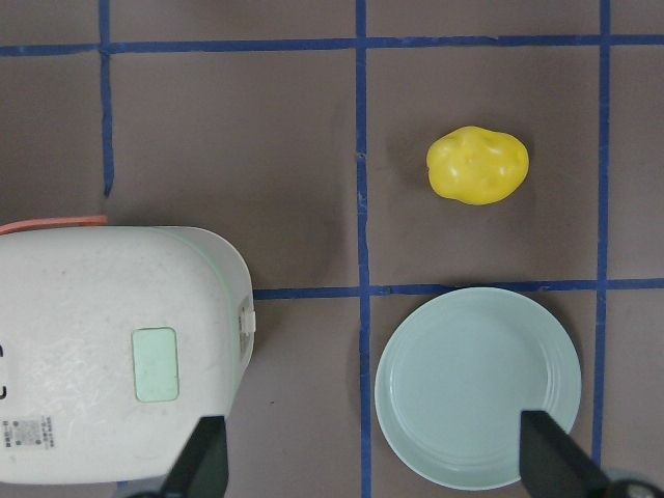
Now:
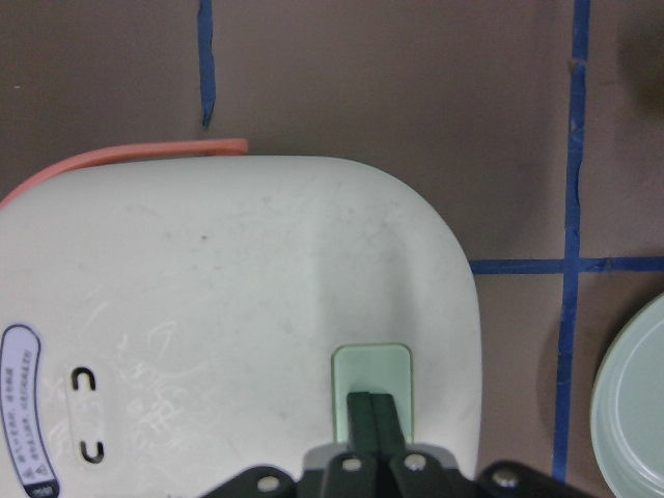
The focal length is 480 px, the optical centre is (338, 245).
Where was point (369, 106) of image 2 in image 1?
[222, 182]
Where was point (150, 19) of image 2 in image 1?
[69, 122]
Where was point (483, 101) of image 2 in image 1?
[299, 179]
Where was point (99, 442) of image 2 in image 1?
[3, 386]
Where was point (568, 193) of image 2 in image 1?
[359, 241]
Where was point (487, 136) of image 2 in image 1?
[302, 203]
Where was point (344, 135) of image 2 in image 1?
[205, 202]
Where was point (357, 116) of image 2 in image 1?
[213, 189]
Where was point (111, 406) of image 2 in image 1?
[11, 364]
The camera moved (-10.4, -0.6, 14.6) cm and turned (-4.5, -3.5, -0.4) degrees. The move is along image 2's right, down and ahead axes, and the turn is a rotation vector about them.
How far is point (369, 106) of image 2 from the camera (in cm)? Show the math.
Same point in image 1: (222, 182)
Lens distortion: small
Without the rotation = (222, 182) rotated by (4.5, 3.5, 0.4) degrees = (252, 144)
Disparity in x = 252 - 369 = -117 px
Pixels from centre = 252 - 338 = -86 px
Depth = (focal length × move right - pixels from centre × move ahead) / disparity = (480 × (-10.4) - (-86) × 14.6) / (-117) = (-4992 - (-1255.6)) / (-117) = -3736.4 / (-117) = 31.9 cm
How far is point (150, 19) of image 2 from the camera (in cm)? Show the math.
Same point in image 1: (69, 122)
Lens distortion: small
Without the rotation = (69, 122) rotated by (4.5, 3.5, 0.4) degrees = (102, 84)
Disparity in y = 84 - 19 = 65 px
Pixels from centre = 84 - 245 = -161 px
Depth = (focal length × move down - pixels from centre × move ahead) / disparity = (480 × (-0.6) - (-161) × 14.6) / 65 = (-288 - (-2350.6)) / 65 = 2062.6 / 65 = 31.7 cm
